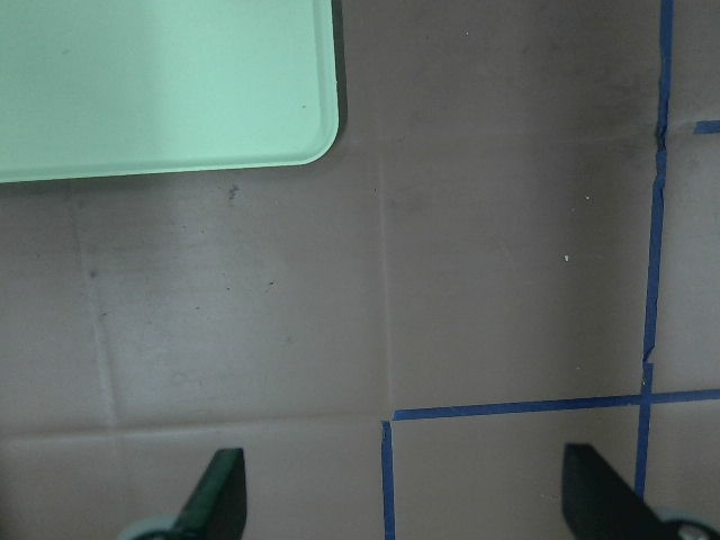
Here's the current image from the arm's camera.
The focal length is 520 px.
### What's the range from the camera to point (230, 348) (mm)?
458 mm

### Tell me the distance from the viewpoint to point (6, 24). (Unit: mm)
395 mm

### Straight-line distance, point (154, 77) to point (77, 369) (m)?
0.261 m

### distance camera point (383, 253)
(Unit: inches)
17.5 in

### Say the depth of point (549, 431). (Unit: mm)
482 mm

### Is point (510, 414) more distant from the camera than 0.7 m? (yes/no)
no

